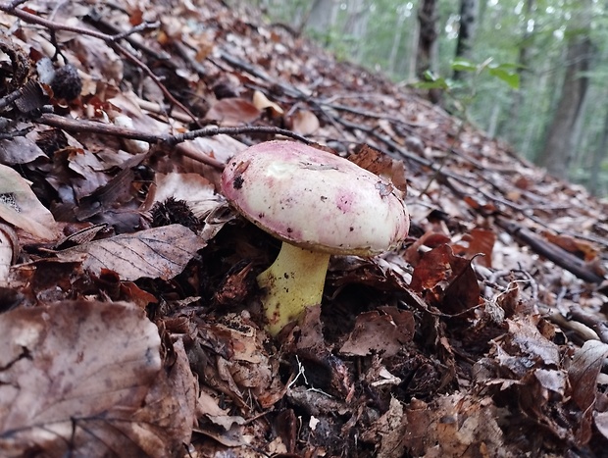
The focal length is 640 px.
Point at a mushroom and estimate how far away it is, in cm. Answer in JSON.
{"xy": [310, 218], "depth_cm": 29.0}
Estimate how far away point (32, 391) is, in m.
0.235
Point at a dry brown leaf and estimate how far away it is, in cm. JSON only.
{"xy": [139, 252], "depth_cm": 31.2}
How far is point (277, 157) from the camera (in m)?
0.313
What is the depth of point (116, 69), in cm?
49.6
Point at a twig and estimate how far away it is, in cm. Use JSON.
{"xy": [158, 137], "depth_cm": 37.2}
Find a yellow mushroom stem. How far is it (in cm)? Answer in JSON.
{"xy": [292, 284], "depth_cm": 33.4}
